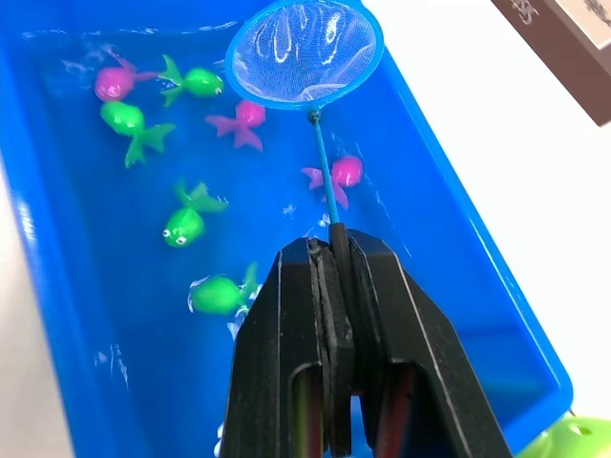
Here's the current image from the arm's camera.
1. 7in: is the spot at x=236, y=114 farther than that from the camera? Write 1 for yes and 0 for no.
1
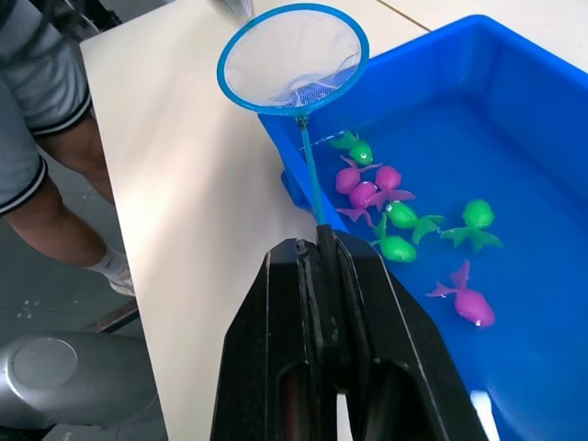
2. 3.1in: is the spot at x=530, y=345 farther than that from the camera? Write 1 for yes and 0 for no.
1
